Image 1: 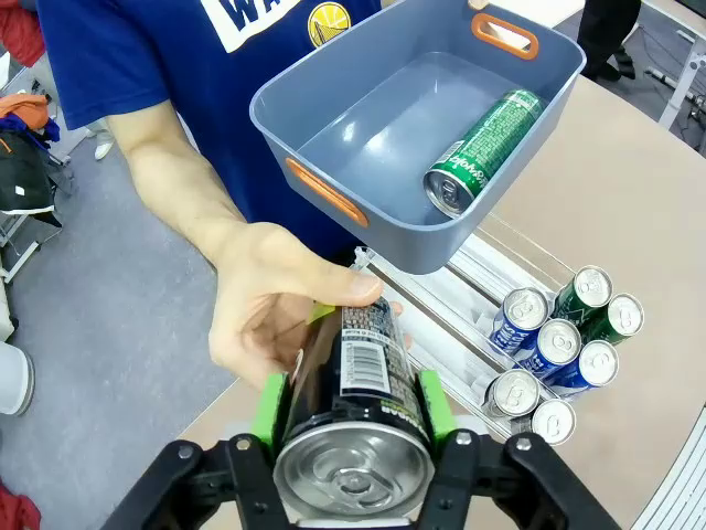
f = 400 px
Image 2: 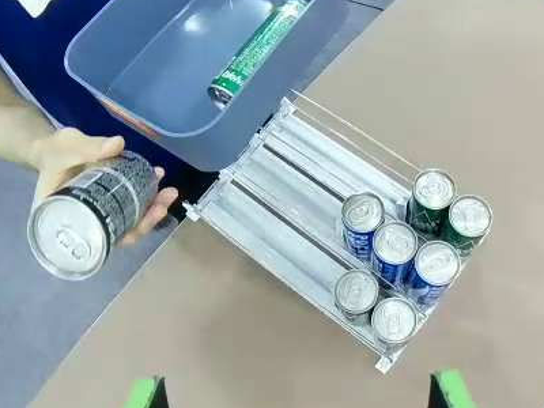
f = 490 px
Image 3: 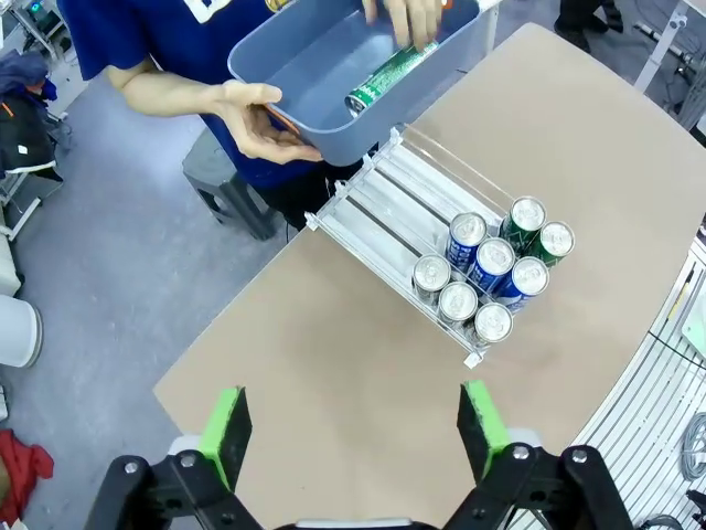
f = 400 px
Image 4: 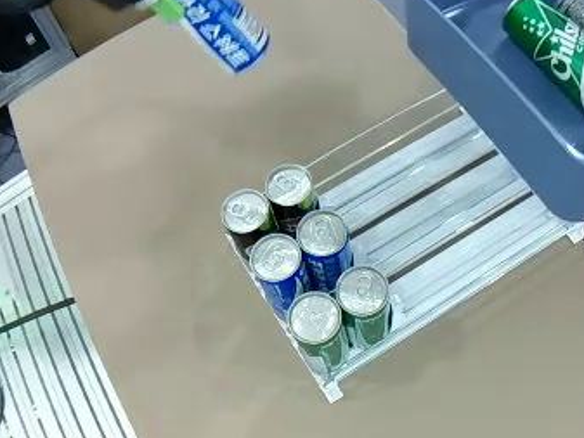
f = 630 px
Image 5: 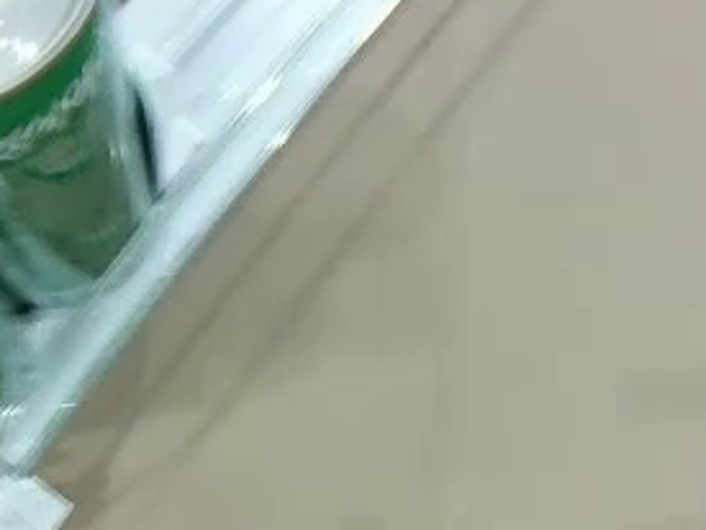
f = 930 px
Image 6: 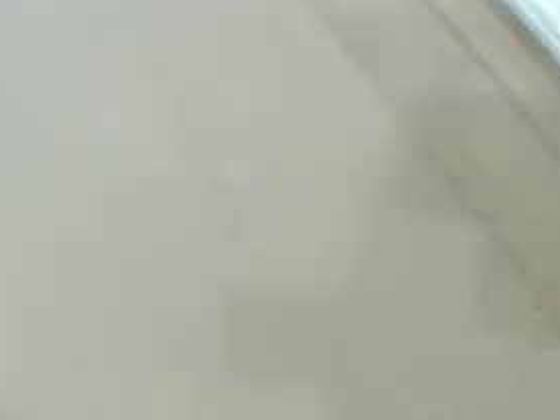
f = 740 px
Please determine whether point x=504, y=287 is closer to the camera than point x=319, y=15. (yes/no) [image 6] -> yes
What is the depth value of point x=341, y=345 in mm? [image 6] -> 266 millimetres, roughly.
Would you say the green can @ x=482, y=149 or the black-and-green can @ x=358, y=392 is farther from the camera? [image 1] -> The farther one is the green can.
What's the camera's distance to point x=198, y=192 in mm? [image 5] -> The depth is 268 millimetres.
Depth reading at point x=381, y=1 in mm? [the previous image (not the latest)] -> 296 millimetres.
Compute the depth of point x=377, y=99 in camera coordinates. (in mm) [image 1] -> Close to 396 millimetres.
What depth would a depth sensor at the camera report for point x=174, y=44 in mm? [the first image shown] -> The depth is 331 millimetres.
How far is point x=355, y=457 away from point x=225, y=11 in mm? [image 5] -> It comes to 144 millimetres.
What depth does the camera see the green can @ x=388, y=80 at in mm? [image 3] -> Approximately 418 millimetres.
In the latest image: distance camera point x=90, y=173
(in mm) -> Estimated at 318 millimetres.
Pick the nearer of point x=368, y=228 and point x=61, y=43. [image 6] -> Point x=368, y=228, it seems.
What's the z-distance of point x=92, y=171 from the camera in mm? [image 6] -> Close to 318 millimetres.
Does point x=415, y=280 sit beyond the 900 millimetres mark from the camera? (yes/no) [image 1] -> no
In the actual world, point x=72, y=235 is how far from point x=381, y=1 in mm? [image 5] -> Approximately 142 millimetres.
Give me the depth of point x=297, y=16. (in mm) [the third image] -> 441 millimetres or so.
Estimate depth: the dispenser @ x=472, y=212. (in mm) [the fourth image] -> Estimated at 758 millimetres.
